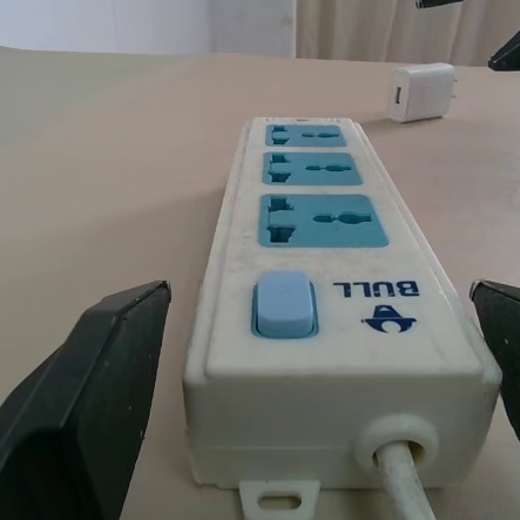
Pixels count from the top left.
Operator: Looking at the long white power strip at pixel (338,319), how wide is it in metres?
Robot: 0.057m
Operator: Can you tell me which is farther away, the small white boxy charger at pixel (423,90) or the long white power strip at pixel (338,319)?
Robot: the small white boxy charger
